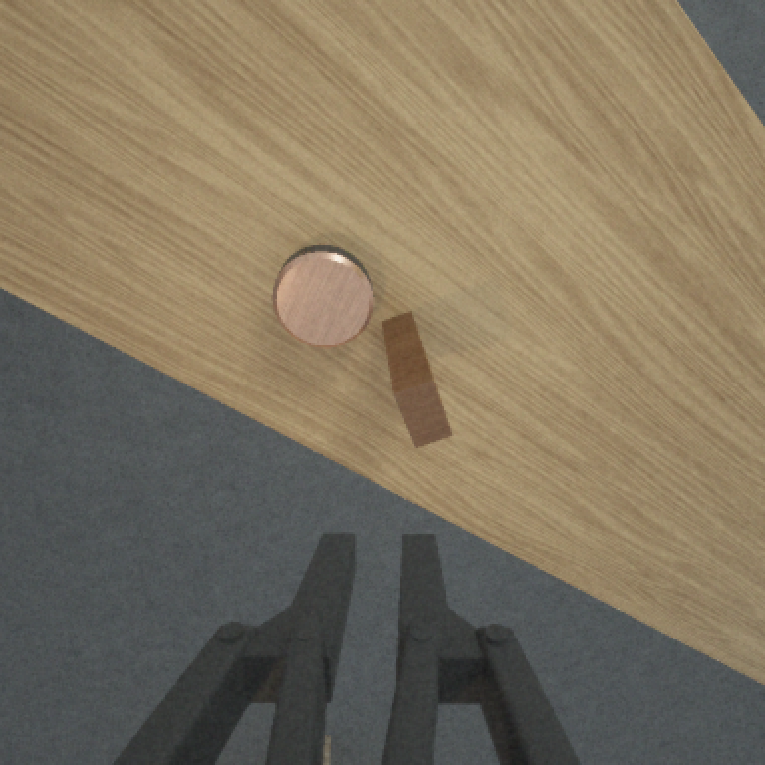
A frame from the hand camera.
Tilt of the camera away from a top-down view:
29 deg
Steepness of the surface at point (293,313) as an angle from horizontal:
1 deg
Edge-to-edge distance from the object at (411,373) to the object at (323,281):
1.7 centimeters
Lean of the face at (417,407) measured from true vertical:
90 deg
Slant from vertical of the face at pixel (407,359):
0 deg
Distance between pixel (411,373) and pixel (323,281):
11.4 centimeters
